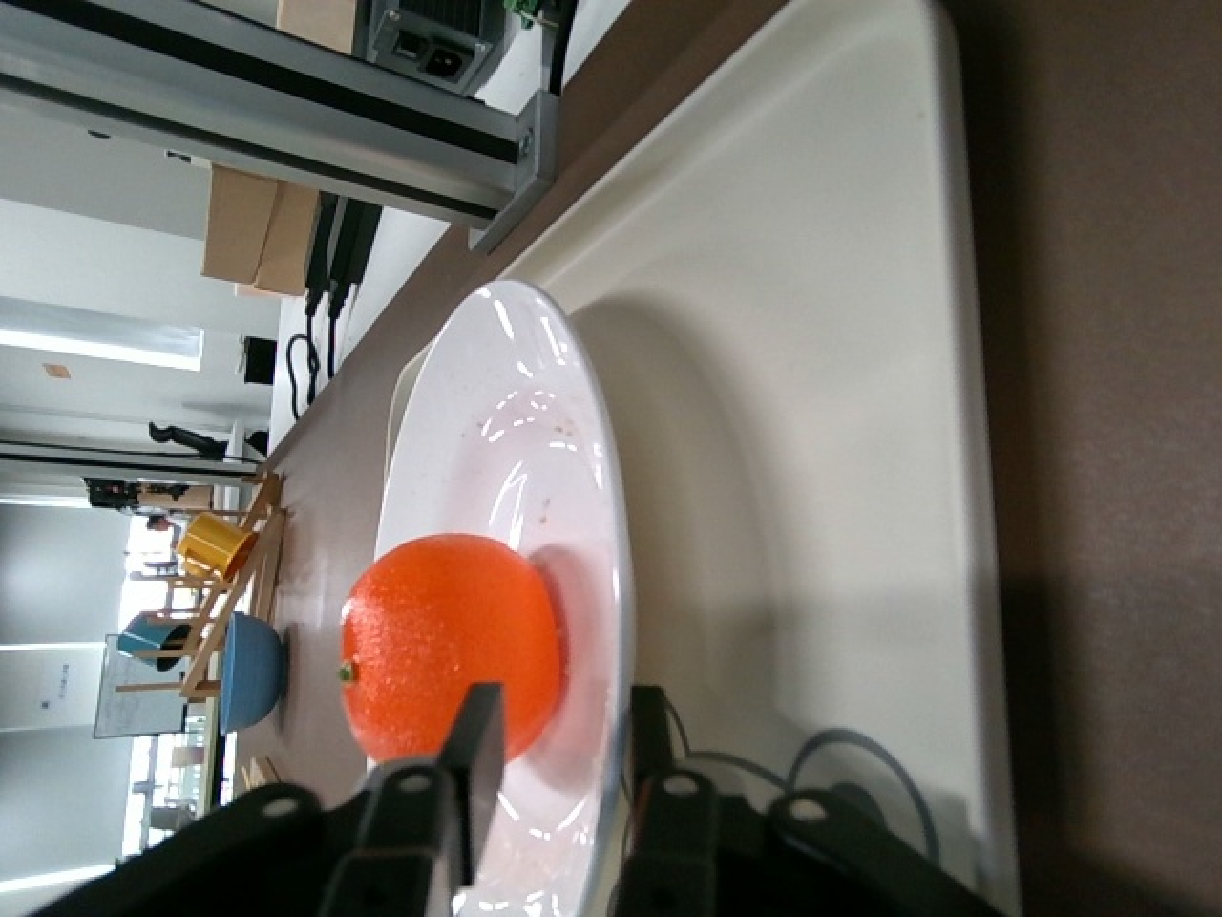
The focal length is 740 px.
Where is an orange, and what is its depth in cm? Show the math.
Location: (447, 612)
Endpoints: (342, 648), (560, 645)
Size in the image = √((560 − 342)² + (648 − 645)²) = 218 px
True size ≈ 6.4 cm
Depth = focal length × true size ÷ size in the image = 740 × 6.4 ÷ 218 = 21.7 cm
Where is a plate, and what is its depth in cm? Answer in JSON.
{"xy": [503, 457], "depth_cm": 28.3}
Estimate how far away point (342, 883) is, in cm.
8.9
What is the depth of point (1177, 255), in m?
0.10
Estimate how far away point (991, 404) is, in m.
0.13
